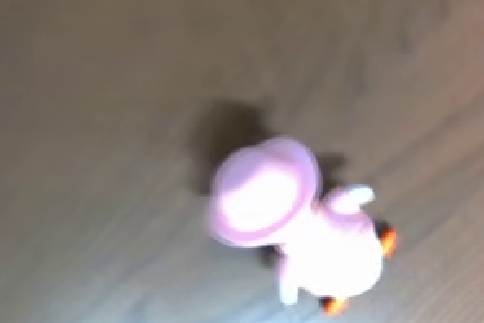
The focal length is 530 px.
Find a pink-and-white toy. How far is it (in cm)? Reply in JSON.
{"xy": [269, 211], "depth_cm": 26.9}
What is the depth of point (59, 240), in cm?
31.4
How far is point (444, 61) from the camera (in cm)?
30.9
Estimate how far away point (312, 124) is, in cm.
31.1
